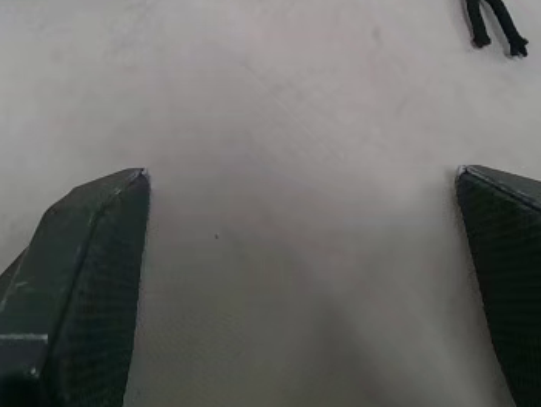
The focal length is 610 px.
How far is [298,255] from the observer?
10.2 cm

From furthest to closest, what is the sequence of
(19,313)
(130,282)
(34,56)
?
(34,56) > (130,282) > (19,313)

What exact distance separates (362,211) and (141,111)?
0.044 meters

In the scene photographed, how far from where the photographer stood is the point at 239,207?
105 millimetres

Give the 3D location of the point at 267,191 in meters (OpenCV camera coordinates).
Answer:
(-0.001, -0.002, 0.106)

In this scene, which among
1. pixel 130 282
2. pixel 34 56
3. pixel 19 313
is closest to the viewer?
pixel 19 313

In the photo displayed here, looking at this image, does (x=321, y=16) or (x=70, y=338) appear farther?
(x=321, y=16)

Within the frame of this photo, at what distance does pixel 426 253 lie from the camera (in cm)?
10.2

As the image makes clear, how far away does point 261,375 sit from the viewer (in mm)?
93

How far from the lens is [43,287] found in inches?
2.58

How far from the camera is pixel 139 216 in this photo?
0.096m

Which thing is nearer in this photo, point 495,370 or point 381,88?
point 495,370

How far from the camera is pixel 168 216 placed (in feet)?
0.338

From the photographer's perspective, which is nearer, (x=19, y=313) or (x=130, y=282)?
(x=19, y=313)

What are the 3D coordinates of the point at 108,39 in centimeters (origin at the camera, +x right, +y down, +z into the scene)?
(-3.2, -3.2, 11.5)

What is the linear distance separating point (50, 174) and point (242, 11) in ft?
0.164

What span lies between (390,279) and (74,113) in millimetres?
62

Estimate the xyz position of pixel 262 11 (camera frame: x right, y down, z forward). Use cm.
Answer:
(-0.2, -3.9, 12.1)

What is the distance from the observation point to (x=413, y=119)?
11.4 cm

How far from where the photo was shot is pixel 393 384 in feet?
0.307

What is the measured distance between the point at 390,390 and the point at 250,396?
0.81 inches

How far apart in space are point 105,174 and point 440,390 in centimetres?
6.3
